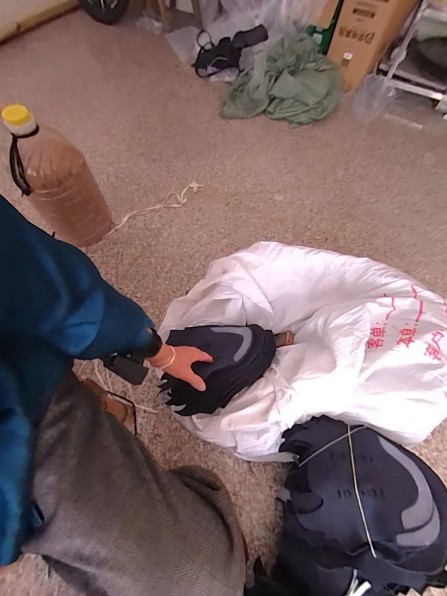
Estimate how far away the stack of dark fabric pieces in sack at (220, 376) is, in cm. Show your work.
Edge pixels: (165, 343), (276, 343)
True size ≈ 26.2 cm
Size in pixels = 276 - 165 = 111 px
Focal length ≈ 270 px
Depth = focal length * true size / size in pixels = 270 * 26.2 / 111 = 63.7 cm
